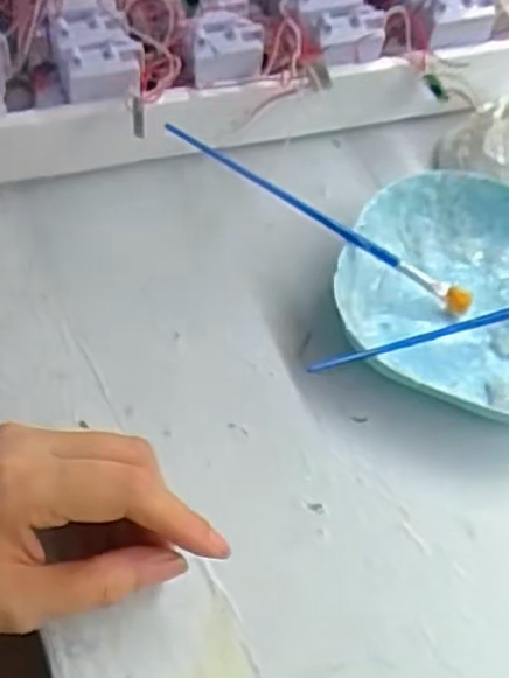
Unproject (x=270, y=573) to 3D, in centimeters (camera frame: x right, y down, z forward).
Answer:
(0.6, 9.3, 31.2)

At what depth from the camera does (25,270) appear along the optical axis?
1.279 ft

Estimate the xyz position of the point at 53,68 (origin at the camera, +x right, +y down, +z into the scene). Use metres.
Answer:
(-0.109, -0.145, 0.431)

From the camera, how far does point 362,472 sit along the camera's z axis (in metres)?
0.347

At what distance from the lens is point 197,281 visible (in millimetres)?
399

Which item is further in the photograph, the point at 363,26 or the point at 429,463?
the point at 363,26

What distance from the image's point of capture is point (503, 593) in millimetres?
323

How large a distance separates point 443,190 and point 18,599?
0.296 m

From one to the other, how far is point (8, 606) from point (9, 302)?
16.6cm

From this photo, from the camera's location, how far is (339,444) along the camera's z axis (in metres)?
0.354

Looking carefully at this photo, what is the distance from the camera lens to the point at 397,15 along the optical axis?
1.524 feet

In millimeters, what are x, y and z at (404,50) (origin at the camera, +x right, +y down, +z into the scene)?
(78, -155, 470)

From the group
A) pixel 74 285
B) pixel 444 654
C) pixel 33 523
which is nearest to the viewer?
pixel 33 523

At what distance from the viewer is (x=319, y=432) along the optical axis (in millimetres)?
357

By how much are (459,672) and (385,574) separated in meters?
0.043

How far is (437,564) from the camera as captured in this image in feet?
1.075

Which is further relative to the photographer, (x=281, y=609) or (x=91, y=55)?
(x=91, y=55)

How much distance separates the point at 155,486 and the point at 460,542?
0.453 ft

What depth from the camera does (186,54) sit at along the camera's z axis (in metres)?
0.425

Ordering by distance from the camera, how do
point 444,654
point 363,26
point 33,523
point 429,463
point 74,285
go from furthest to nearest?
point 363,26 → point 74,285 → point 429,463 → point 444,654 → point 33,523

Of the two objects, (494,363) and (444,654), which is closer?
(444,654)

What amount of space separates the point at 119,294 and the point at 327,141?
0.160 metres

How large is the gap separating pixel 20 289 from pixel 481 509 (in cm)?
23.2
